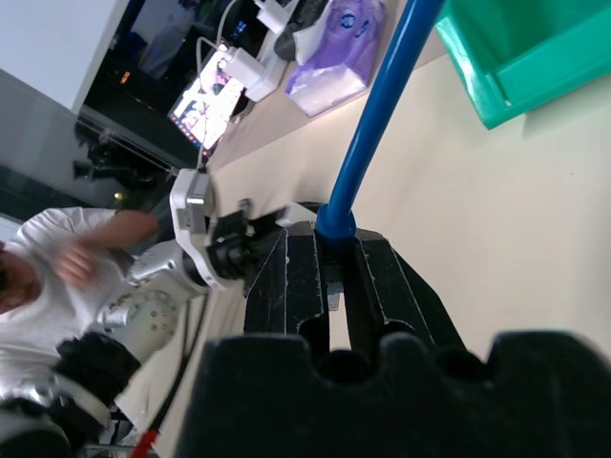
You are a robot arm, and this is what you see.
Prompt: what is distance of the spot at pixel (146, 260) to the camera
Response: 0.402m

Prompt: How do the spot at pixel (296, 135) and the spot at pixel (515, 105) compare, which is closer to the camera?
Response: the spot at pixel (515, 105)

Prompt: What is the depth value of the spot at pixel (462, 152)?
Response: 0.249m

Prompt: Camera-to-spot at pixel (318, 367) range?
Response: 0.060m

